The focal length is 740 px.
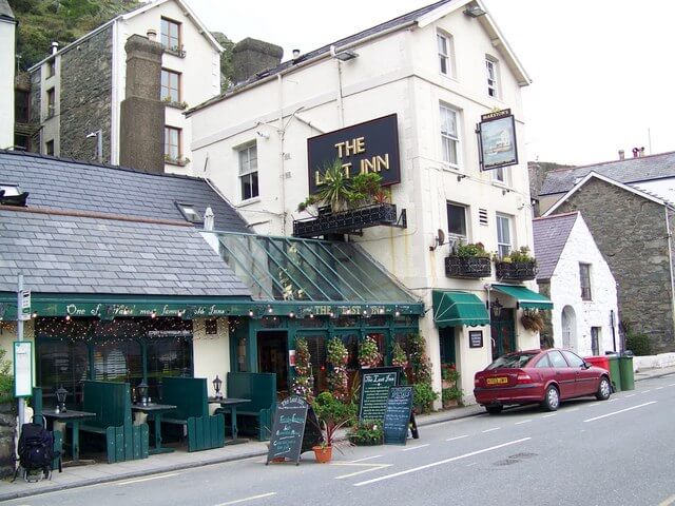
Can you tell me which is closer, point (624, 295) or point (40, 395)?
point (40, 395)

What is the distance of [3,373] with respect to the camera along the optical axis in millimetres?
11891

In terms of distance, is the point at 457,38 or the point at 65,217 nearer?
the point at 65,217

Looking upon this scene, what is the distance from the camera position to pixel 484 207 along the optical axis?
75.6 ft

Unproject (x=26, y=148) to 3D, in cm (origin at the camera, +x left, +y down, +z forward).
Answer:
(1670, -564, 3997)

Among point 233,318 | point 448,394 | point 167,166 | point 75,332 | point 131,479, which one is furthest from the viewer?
point 167,166

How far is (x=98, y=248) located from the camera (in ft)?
48.6

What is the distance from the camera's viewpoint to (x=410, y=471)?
10.6m

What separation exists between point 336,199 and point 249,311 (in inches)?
233

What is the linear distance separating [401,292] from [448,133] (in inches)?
207

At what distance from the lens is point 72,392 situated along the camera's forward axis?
1368cm

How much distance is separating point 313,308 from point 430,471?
699 centimetres

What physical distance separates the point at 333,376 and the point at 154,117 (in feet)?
36.6

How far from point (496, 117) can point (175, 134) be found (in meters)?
20.1

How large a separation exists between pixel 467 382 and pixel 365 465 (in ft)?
33.3

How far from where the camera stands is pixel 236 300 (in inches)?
613

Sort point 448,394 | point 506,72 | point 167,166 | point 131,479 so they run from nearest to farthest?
1. point 131,479
2. point 448,394
3. point 506,72
4. point 167,166

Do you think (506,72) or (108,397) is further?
(506,72)

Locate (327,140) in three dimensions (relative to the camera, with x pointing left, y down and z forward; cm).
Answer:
(29, -326, 2159)

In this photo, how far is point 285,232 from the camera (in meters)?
22.8

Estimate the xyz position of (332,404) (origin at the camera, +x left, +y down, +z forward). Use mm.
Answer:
(106, 3394, 16672)

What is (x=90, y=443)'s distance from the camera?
1385 cm

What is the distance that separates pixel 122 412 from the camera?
42.0ft
